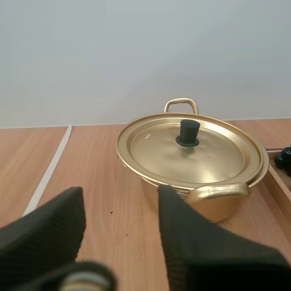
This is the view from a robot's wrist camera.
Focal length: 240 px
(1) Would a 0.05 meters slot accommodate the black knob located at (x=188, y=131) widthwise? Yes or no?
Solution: yes
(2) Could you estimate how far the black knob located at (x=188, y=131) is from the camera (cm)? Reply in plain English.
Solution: The distance between the lens and the black knob located at (x=188, y=131) is 26.7 centimeters.
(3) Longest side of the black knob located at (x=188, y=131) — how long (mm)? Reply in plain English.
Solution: Judging from the image, the black knob located at (x=188, y=131) is about 32 millimeters long.
